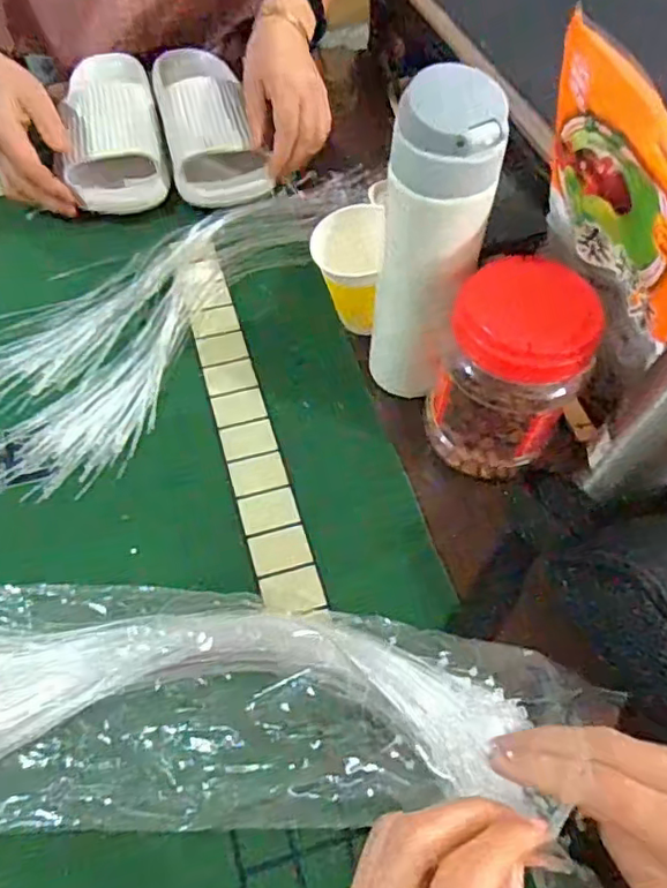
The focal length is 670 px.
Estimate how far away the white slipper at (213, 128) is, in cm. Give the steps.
Edges: (178, 49), (232, 207)
Physical size across the view ≈ 16.6 cm
Apparent size = sqrt((232 - 178)^2 + (207 - 49)^2) = 167 px
Distance from the camera = focal length * physical size / apparent size = 670 * 16.6 / 167 = 66.6 cm
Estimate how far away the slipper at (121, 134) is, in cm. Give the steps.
Edges: (90, 56), (128, 215)
Physical size across the view ≈ 16.1 cm
Apparent size = sqrt((128 - 90)^2 + (215 - 56)^2) = 163 px
Distance from the camera = focal length * physical size / apparent size = 670 * 16.1 / 163 = 66.2 cm
